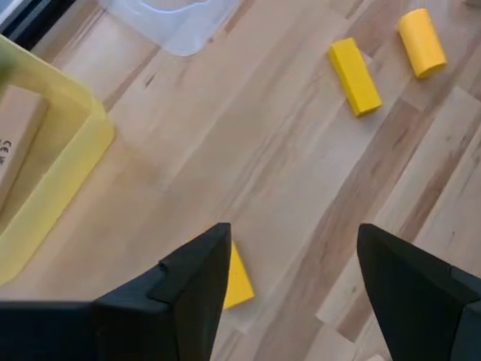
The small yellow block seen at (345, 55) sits 0.262 m from the gripper's fingertips.
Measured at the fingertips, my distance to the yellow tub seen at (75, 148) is 0.213 m.
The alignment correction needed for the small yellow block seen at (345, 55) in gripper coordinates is 0.062 m right and 0.065 m up.
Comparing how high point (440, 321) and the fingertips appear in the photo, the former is lower.
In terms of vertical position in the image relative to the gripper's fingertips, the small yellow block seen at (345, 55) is further up.
